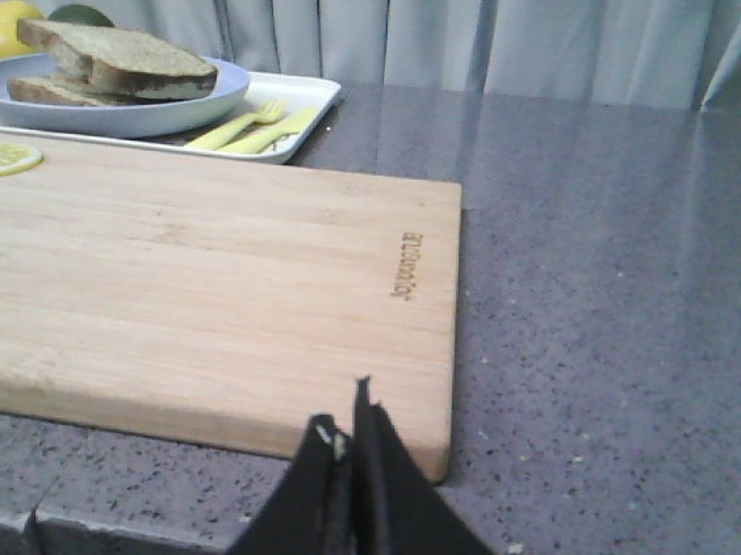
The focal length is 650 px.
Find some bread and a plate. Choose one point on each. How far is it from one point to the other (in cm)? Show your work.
Bread: at (121, 62), depth ≈ 48.4 cm
Plate: at (74, 118), depth ≈ 45.7 cm
Gap in the image plane ≈ 5.4 cm
Depth gap = 48.4 - 45.7 = 2.7 cm
Total distance = sqrt(gap in the image plane^2 + depth gap^2) = sqrt(5.4^2 + 2.7^2) = 6.0 cm
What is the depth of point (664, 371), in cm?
27.3
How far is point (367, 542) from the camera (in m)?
0.085
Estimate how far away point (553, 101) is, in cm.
71.8
